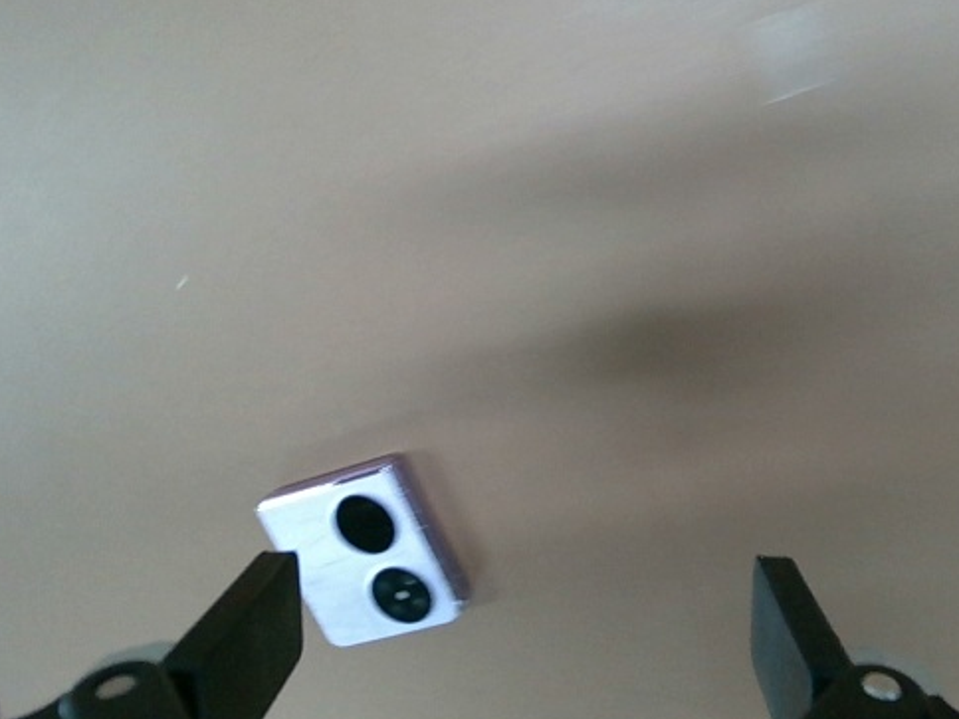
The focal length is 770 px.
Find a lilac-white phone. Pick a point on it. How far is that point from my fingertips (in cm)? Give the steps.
Where the fingertips would meet: pixel (528, 572), depth ≈ 16.4 cm
Lilac-white phone: pixel (365, 547), depth ≈ 35.5 cm
Forward = object depth − fingertip depth = 35.5 − 16.4 = 19.1 cm
Right of the fingertips ≈ -8.8 cm
Down from the fingertips ≈ 6.1 cm
Total distance = √(forward² + right² + down²) = √(19.1² + (-8.8)² + 6.1²) = 21.9 cm
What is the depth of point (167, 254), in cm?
34.4
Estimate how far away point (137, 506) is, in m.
0.39
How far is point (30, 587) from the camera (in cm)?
41.7
